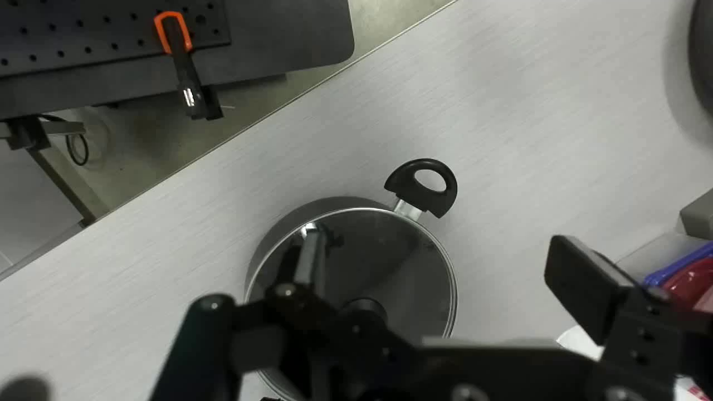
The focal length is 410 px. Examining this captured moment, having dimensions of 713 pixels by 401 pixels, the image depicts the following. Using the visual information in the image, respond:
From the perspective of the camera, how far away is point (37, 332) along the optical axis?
499 millimetres

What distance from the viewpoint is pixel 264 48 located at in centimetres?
46.4

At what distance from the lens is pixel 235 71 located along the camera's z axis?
46.2cm

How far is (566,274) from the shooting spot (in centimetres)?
14.7

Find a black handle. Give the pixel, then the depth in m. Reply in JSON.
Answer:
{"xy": [418, 199], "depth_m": 0.444}

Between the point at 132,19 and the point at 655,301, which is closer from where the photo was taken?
the point at 655,301

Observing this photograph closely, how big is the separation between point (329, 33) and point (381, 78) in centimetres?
8.8

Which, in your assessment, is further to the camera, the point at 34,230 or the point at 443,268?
the point at 34,230

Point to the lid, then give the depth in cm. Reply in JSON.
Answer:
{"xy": [409, 268], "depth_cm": 46.5}

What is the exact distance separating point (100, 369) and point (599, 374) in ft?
2.015

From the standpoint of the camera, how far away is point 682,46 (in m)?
0.610

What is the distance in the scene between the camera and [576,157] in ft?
2.016

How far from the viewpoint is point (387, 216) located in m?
0.438

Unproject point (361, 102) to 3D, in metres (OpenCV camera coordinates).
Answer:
(0.003, -0.128, 0.524)

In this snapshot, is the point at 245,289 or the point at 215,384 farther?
the point at 245,289

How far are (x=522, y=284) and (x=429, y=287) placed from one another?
0.255 m

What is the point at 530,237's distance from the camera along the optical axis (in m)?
0.629

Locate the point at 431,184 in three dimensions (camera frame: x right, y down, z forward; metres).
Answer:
(0.101, -0.024, 0.563)

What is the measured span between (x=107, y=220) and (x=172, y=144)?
0.797 m
